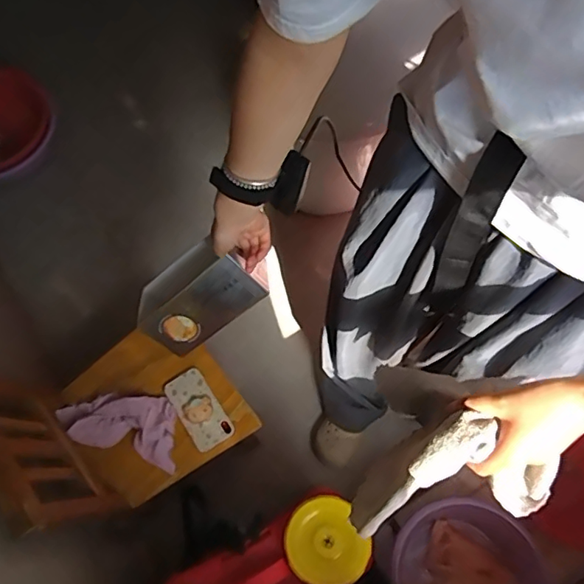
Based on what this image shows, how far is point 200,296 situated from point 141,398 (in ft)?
1.08

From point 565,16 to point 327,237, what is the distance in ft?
3.69

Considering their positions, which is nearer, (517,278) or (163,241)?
(517,278)

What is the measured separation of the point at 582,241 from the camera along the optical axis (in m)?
0.43

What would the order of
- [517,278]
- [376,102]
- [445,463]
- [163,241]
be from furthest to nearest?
[163,241]
[376,102]
[517,278]
[445,463]

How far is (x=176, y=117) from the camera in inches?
65.25

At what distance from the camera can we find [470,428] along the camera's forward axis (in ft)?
1.42

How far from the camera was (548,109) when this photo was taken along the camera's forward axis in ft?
1.08

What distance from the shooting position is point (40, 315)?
4.584 ft

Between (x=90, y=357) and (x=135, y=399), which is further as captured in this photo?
(x=90, y=357)

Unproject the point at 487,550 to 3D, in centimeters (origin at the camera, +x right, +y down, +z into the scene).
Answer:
(34.5, 45.6, 93.0)

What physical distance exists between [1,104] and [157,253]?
2.127 ft

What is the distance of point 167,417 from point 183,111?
107.5 centimetres

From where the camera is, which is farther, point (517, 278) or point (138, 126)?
point (138, 126)

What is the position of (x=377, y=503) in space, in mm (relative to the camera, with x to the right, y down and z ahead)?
(79, 198, 489)

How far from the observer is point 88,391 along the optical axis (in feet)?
3.22

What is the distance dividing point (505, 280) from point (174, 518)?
90.0 cm

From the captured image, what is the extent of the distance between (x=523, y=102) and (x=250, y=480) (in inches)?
40.68

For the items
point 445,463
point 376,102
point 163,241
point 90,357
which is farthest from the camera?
point 163,241

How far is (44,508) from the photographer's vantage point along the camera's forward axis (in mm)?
692

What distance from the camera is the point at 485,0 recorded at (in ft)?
0.86

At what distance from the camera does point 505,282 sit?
53.8cm

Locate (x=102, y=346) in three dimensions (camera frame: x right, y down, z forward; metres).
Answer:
(-0.521, 0.152, 1.429)
